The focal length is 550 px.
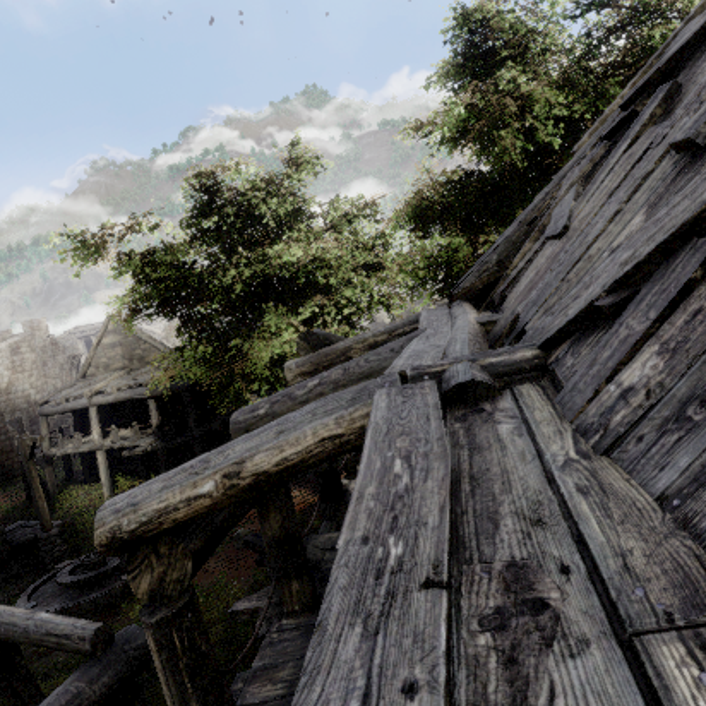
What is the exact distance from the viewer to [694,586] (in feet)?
4.28

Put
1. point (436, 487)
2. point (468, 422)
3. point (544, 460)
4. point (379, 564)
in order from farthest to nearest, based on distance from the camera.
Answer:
1. point (468, 422)
2. point (544, 460)
3. point (436, 487)
4. point (379, 564)

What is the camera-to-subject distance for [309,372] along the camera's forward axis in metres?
8.36

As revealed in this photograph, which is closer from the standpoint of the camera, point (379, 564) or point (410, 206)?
point (379, 564)

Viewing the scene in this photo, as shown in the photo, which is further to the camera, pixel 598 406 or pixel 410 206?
pixel 410 206

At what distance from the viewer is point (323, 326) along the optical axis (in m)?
14.9

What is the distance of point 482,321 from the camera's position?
17.8 ft

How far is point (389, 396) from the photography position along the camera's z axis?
3.27m

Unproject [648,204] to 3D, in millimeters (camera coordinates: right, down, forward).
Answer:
(1979, -993, 3511)

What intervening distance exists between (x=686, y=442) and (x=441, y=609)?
0.97m

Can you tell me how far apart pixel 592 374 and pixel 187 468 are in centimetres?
286

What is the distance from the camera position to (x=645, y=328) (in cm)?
234

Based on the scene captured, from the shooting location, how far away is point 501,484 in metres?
2.10

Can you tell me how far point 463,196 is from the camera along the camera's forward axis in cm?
1379

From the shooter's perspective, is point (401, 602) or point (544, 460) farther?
point (544, 460)

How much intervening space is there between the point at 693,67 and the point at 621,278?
3.57m

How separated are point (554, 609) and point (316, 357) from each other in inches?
278

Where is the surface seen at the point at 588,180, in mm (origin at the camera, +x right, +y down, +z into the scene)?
(2618, -1914, 5847)

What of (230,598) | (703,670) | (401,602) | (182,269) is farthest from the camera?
(182,269)

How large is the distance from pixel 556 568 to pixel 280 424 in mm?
2619

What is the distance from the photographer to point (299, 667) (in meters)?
5.96

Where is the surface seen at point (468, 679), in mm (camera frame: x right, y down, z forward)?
(258, 714, 1231)

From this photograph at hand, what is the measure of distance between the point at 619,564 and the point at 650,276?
5.75 ft
